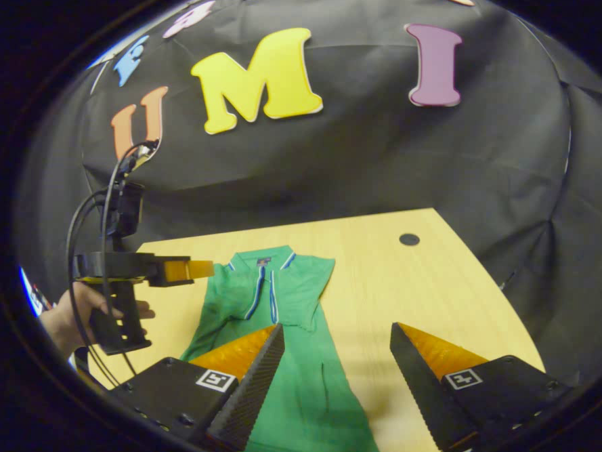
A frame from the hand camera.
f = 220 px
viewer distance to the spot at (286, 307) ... 37.6 centimetres.
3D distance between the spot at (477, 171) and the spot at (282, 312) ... 65.2 centimetres.
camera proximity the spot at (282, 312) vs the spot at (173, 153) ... The spot at (282, 312).
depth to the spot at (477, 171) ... 45.2 centimetres.
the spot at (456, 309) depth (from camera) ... 29.1 centimetres.
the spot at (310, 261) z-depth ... 50.9 centimetres.
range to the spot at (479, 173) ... 44.7 centimetres.
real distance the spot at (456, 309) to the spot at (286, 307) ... 32.0 centimetres.
